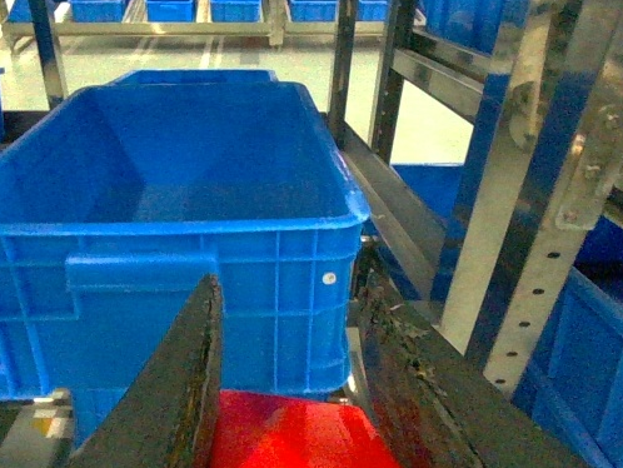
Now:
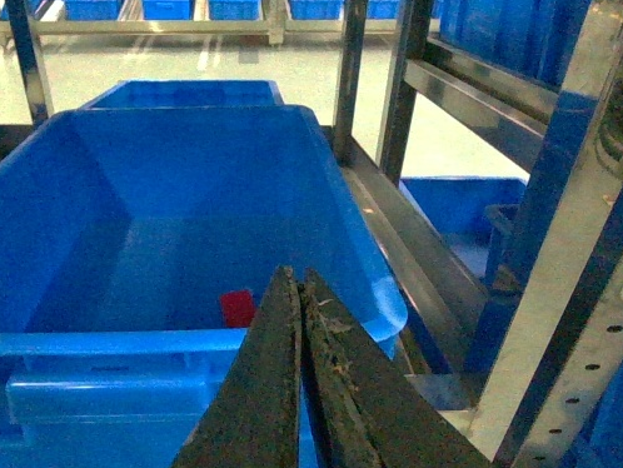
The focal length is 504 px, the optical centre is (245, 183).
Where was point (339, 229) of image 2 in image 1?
[323, 169]
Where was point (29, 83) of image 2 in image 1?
[47, 73]
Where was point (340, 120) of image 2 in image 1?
[334, 107]
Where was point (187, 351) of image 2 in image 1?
[202, 233]
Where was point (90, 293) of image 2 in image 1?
hidden
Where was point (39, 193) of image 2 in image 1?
[68, 152]
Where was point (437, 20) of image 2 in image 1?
[422, 14]
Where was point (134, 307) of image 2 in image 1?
hidden
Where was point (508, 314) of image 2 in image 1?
[462, 238]
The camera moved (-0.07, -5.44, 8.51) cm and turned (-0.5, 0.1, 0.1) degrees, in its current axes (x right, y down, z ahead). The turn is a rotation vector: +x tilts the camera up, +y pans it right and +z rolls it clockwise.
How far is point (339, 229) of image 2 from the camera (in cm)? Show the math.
Same point in image 1: (323, 169)
Lens distortion: small
Without the rotation = (323, 169) rotated by (0.5, -0.1, -0.1) degrees = (322, 164)
Disparity in y = 164 − 229 = -65 px
Pixels from centre = 164 − 183 = -19 px
Depth = (focal length × move down − pixels from centre × move ahead) ÷ disparity = (504 × (-5.44) − (-19) × 8.51) ÷ (-65) = (-2741.76 − (-161.69)) ÷ (-65) = -2580.07 ÷ (-65) = 39.7 cm
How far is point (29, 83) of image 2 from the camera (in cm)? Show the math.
Same point in image 1: (47, 73)
Lens distortion: small
Without the rotation = (47, 73) rotated by (0.5, -0.1, -0.1) degrees = (45, 69)
Disparity in x = 45 − 29 = 16 px
Pixels from centre = 45 − 245 = -200 px
Depth = (focal length × move right − pixels from centre × move ahead) ÷ disparity = (504 × (-0.07) − (-200) × 8.51) ÷ 16 = (-35.28 − (-1702)) ÷ 16 = 1666.72 ÷ 16 = 104.2 cm
